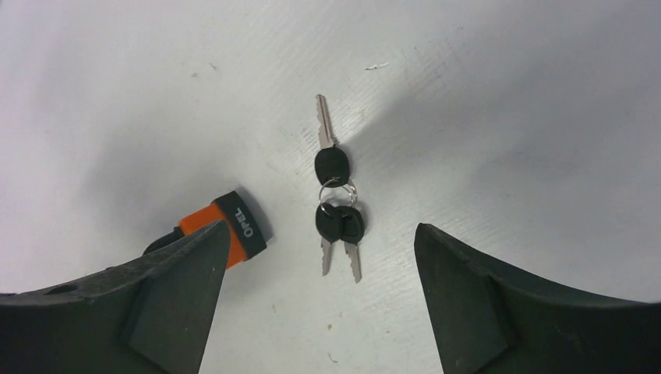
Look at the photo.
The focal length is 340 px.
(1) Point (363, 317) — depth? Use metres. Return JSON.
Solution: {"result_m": 0.231}
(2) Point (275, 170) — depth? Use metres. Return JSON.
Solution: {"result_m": 0.222}
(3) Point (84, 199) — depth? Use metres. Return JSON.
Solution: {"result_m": 0.308}
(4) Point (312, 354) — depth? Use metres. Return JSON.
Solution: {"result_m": 0.259}
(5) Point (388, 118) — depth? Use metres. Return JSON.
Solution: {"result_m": 0.186}
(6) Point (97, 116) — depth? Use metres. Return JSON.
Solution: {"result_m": 0.270}
